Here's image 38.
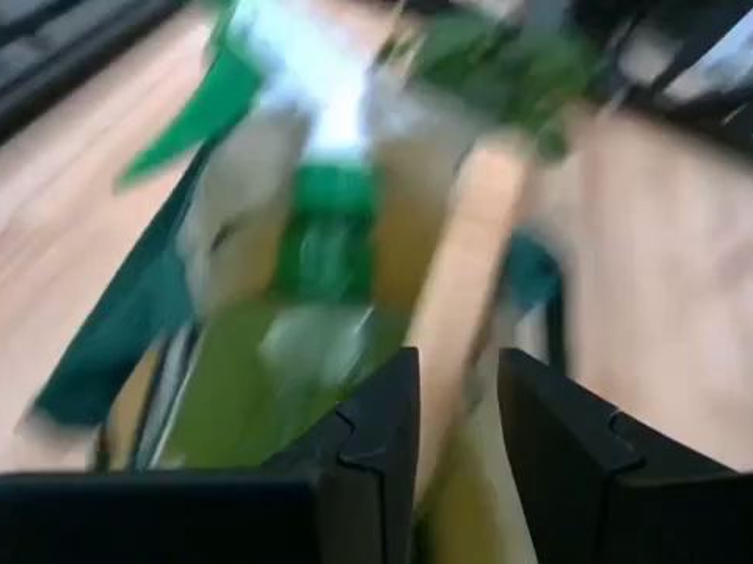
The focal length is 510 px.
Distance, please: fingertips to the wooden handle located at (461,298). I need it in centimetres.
About 2.8 cm straight-line.
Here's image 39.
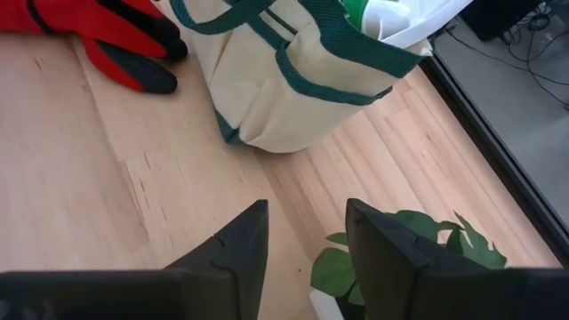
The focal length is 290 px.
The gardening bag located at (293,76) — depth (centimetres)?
It's roughly 18.5 cm from the lens.
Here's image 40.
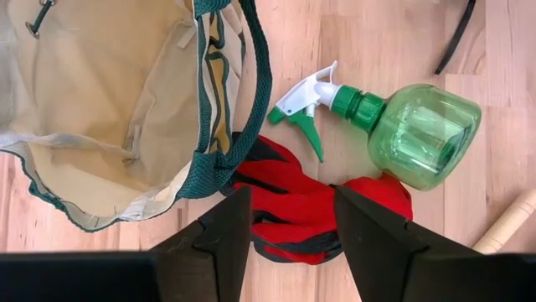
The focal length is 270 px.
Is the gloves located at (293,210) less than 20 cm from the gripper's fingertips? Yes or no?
Yes.
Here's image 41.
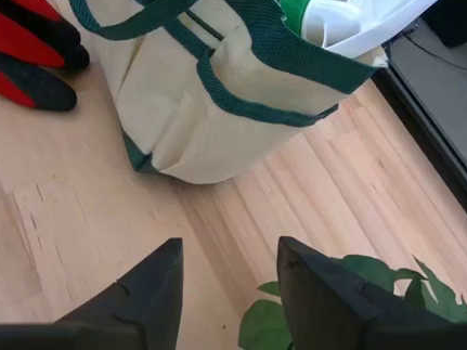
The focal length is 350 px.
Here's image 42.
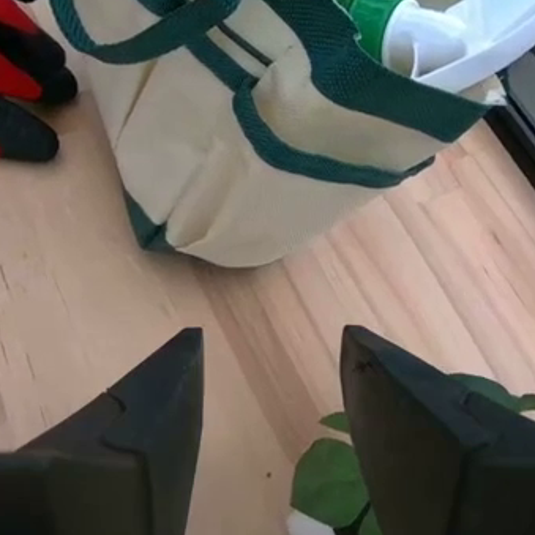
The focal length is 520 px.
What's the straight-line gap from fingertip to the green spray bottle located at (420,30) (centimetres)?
Estimated at 14.1 cm.
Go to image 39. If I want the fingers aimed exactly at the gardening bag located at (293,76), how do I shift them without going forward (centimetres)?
0.3 cm to the left and 4.2 cm up.
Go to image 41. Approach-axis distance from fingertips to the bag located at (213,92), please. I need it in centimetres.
Roughly 9.9 cm ahead of the tips.
